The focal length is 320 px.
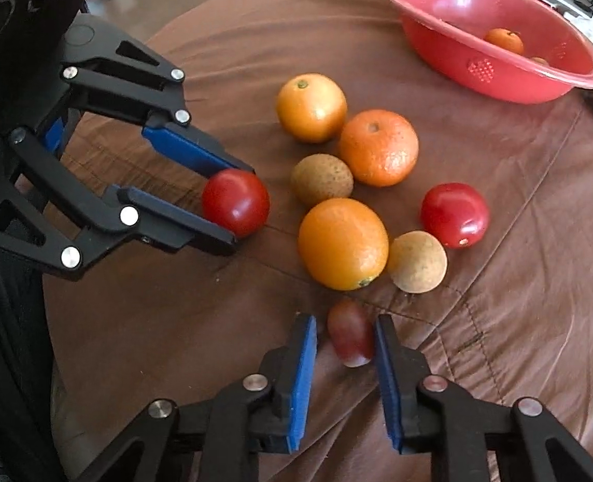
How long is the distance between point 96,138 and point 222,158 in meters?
0.146

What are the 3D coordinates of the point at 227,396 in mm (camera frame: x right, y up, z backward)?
(-18, -38, -71)

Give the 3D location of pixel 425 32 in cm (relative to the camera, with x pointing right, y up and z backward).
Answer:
(7.9, 13.7, -16.2)

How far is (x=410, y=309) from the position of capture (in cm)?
12.6

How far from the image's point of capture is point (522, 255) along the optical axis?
13.1 centimetres

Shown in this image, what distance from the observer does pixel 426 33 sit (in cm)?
16.1

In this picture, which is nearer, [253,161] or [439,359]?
[439,359]

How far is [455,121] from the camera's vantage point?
17.3cm

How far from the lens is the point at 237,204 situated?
0.425 ft

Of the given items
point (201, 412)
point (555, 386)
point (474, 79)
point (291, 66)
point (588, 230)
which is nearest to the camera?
point (201, 412)

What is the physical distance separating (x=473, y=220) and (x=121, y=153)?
0.215 metres

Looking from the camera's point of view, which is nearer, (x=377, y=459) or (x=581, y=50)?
(x=377, y=459)

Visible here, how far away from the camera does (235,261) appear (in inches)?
5.75

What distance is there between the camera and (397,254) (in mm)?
119

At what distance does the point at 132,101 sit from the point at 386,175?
0.122m

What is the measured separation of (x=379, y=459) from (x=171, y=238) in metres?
0.121

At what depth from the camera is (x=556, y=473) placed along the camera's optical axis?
0.036 meters

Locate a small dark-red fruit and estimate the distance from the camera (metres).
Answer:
[350, 334], 0.115 metres
